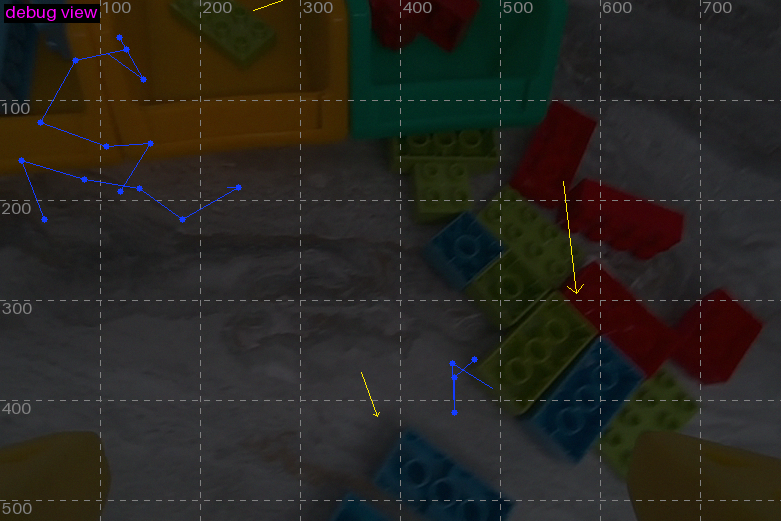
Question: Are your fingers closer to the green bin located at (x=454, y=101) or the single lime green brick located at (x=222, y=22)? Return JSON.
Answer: {"estimate": "green bin"}

